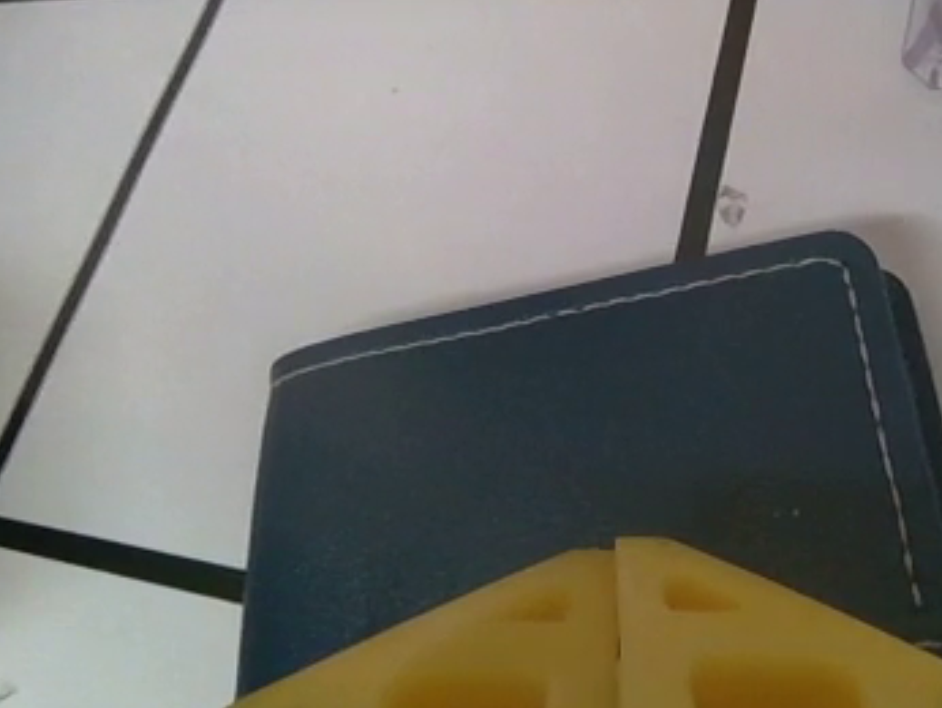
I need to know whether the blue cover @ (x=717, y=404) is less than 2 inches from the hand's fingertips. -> yes
